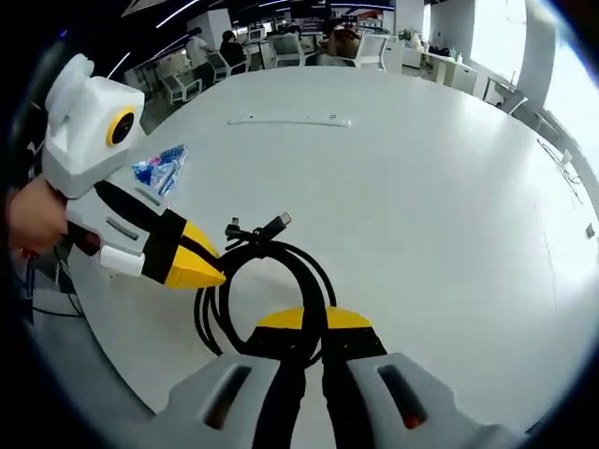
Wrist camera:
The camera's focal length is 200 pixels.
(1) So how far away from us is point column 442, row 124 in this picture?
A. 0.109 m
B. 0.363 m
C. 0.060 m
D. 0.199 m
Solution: B.
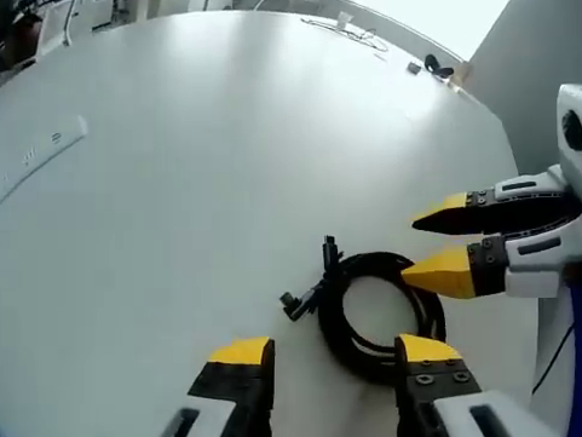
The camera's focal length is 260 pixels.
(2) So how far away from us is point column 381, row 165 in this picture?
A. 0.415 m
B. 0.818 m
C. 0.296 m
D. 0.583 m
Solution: C.
